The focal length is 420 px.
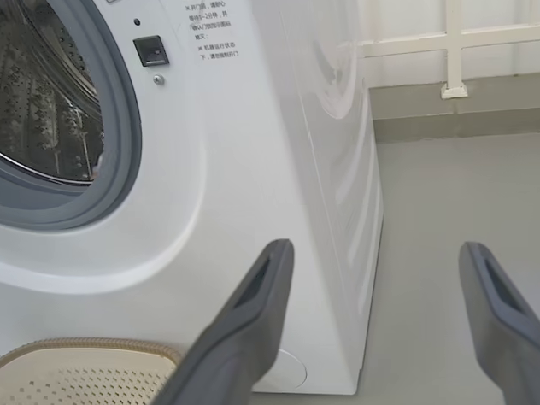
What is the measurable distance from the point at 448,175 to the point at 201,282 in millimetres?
629

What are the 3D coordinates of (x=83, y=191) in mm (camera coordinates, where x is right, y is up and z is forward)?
(-178, 11, 455)

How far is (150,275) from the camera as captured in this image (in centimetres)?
45.7

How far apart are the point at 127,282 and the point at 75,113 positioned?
0.252 meters

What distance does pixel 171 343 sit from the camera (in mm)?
525

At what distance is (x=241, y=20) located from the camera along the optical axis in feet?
0.897

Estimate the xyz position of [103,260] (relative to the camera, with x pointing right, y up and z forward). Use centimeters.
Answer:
(-17.0, -6.0, 49.0)

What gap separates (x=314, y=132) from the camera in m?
0.377

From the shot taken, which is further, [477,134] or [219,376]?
[477,134]

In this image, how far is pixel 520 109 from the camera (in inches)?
35.40

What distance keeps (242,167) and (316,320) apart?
0.183 m

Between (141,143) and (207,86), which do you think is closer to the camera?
(207,86)

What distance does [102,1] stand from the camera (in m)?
0.313

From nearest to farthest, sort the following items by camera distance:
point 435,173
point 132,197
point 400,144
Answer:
point 132,197
point 435,173
point 400,144

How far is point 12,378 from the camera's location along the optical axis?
0.572m

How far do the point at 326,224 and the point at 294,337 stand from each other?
131 millimetres

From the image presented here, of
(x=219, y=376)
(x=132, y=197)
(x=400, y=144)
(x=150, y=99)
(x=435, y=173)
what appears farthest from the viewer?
(x=400, y=144)

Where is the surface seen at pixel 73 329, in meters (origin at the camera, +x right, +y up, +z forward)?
(-0.228, -0.149, 0.560)

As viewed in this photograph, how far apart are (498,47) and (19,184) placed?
103.3 centimetres

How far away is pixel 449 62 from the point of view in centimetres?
92.4

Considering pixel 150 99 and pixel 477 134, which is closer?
pixel 150 99

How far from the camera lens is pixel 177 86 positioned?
334 mm

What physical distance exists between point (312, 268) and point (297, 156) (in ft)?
0.360
